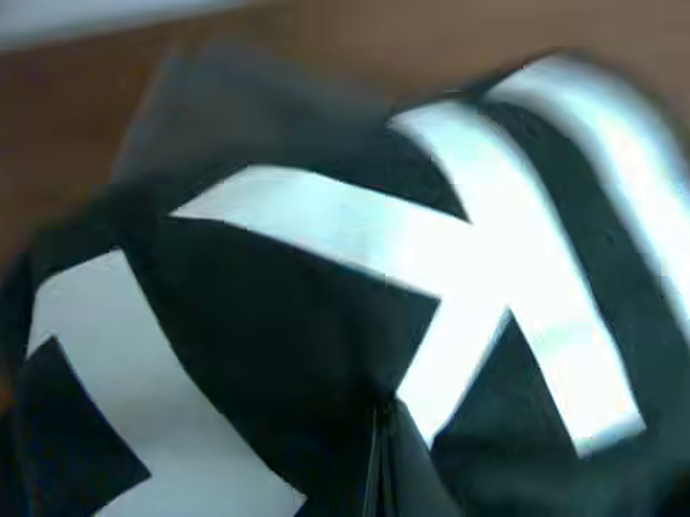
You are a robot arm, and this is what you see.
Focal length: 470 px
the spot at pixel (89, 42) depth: 262 millimeters
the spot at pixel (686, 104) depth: 203 millimeters
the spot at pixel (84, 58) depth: 262 millimeters
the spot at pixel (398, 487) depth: 60 millimeters
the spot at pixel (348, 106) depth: 233 millimeters
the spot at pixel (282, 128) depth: 239 millimeters
